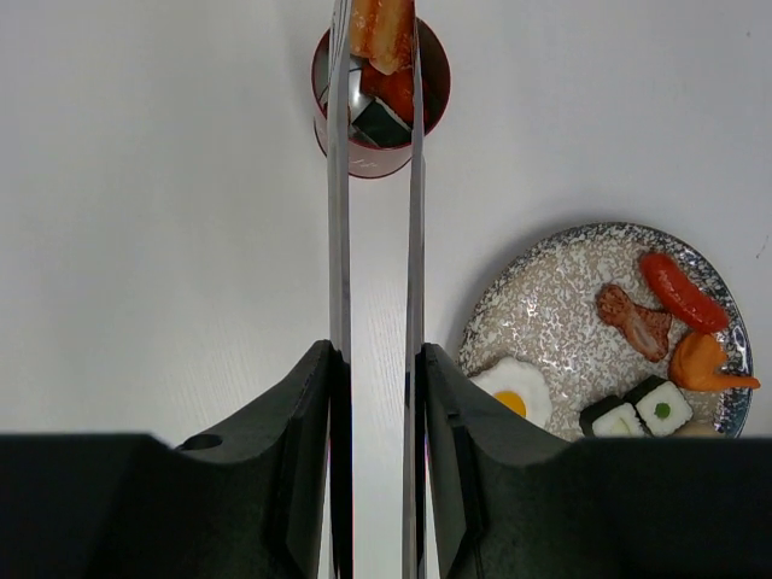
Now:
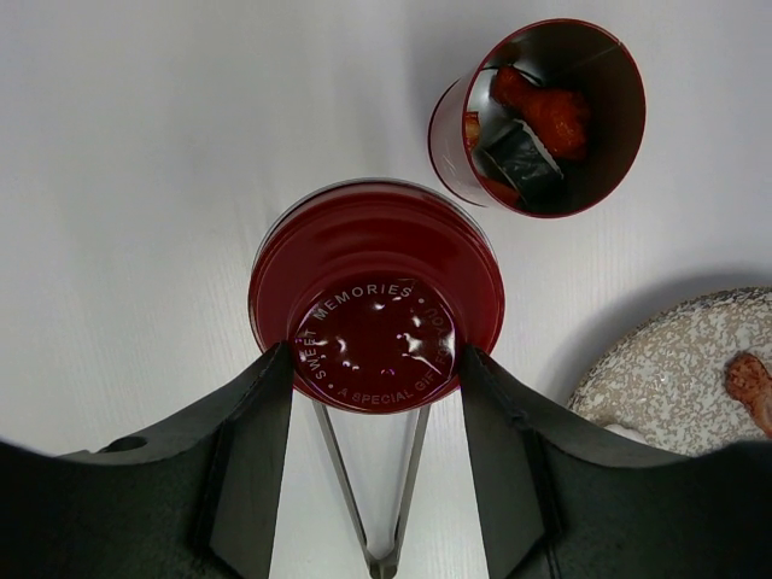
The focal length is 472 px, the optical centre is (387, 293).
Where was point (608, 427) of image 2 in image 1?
[504, 364]
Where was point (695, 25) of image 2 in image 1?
[510, 31]
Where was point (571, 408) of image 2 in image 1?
[466, 343]
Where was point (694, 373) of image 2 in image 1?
[570, 306]
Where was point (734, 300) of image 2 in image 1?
[586, 237]
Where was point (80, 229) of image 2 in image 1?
[22, 223]
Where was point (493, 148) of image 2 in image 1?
[358, 120]
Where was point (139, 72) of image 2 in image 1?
[73, 92]
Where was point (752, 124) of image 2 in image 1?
[571, 100]
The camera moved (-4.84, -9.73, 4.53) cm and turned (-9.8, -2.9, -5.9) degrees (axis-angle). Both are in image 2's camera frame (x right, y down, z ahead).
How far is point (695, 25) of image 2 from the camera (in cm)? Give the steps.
Same point in image 1: (510, 31)
Lens distortion: small
Corrected for the turn = (510, 31) rotated by (9.8, 2.9, 5.9) degrees = (587, -75)
Disparity in x = 587 - 695 = -108 px
Pixels from centre = 587 - 387 = 200 px
Depth = (focal length * move right - pixels from centre * move ahead) / disparity = (472 * (-4.84) - 200 * 4.53) / (-108) = (-2284.48 - 906) / (-108) = -3190.48 / (-108) = 29.5 cm
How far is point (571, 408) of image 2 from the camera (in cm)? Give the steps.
Same point in image 1: (466, 343)
Lens distortion: small
Corrected for the turn = (466, 343) rotated by (9.8, 2.9, 5.9) degrees = (489, 271)
Disparity in y = 271 - 408 = -137 px
Pixels from centre = 271 - 293 = -22 px
Depth = (focal length * move down - pixels from centre * move ahead) / disparity = (472 * (-9.73) - (-22) * 4.53) / (-137) = (-4592.56 - (-99.66)) / (-137) = -4492.9 / (-137) = 32.8 cm
